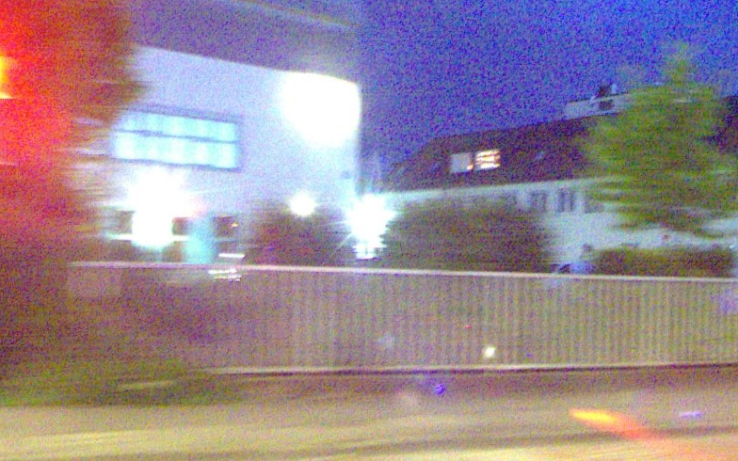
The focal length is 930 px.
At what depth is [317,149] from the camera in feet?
124

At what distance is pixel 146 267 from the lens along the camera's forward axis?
10.7 metres

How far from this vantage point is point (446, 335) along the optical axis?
11860mm

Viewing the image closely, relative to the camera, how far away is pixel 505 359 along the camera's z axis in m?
11.9

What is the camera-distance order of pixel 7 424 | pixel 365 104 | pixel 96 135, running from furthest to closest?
pixel 365 104
pixel 96 135
pixel 7 424

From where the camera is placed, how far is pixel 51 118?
13959 mm

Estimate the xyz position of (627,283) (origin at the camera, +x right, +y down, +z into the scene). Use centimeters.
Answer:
(378, 74, 1339)

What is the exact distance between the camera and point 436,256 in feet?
39.1

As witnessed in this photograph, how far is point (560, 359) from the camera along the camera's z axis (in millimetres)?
12192

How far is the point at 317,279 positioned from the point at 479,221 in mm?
2345

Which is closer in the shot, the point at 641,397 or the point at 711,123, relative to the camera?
the point at 641,397

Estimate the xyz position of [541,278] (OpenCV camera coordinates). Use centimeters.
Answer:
(272, 73, 1447)

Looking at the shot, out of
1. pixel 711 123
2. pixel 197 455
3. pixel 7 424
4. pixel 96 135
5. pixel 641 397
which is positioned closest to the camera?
pixel 197 455

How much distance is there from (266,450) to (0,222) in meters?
4.27

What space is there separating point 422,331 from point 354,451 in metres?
3.53

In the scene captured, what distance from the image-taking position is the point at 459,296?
472 inches

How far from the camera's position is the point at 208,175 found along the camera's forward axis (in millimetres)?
34601

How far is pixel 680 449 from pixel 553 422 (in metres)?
1.29

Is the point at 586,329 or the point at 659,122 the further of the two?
the point at 659,122

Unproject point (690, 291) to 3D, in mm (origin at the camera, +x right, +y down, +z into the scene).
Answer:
(4625, 844, 13146)

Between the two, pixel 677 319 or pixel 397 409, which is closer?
pixel 397 409

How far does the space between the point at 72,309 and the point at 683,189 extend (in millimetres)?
9869

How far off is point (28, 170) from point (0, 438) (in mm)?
6307
